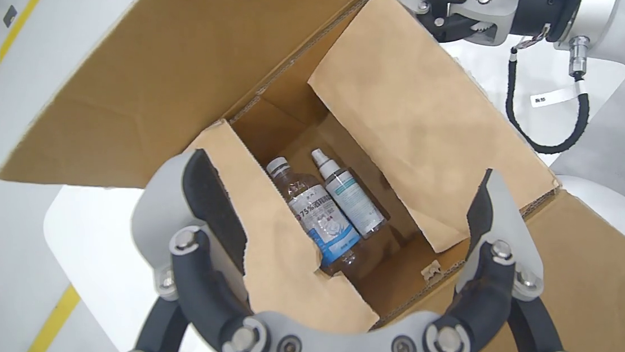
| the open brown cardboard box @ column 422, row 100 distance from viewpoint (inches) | 9.6 |
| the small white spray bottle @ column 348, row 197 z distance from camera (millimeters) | 362 |
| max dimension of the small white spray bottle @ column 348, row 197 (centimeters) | 13.9 |
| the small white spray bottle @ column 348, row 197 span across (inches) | 1.6 |
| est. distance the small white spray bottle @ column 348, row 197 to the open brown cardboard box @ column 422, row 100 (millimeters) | 170 |
